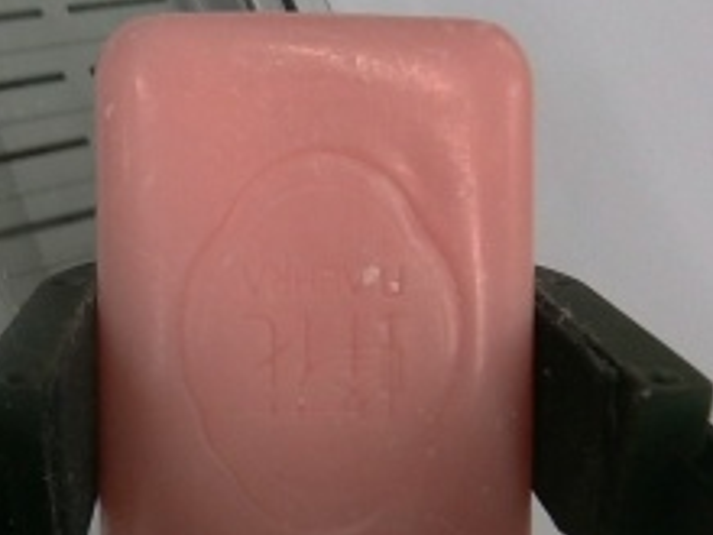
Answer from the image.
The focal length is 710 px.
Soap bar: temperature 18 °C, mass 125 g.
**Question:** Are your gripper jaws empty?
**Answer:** No, they're not.

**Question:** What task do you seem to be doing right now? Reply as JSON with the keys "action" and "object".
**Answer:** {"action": "holding in gripper", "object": "pink bar of soap"}

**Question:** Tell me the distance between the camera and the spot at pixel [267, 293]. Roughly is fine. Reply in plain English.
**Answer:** Roughly 0.08 m.

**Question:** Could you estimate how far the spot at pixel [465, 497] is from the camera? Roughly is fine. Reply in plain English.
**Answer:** Around 0.08 m.

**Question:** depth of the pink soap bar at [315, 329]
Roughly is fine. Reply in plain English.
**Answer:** Depth: 0.08 m.

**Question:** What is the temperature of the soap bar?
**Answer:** The soap bar's temperature is 18 °C.

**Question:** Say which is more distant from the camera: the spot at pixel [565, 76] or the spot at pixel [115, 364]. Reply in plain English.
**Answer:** That's the spot at pixel [565, 76].

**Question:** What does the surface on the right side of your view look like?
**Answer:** Plain, smooth and pale grey

